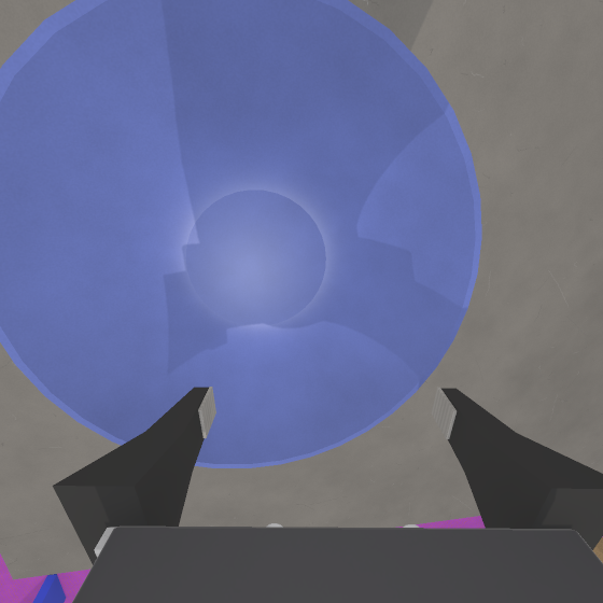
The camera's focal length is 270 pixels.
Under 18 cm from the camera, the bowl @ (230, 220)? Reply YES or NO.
YES

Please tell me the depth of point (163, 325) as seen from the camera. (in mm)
151

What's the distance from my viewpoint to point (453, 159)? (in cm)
10.4

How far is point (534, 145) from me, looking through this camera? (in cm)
16.2

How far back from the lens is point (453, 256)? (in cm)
12.4

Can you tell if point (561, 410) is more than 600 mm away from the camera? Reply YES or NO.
NO

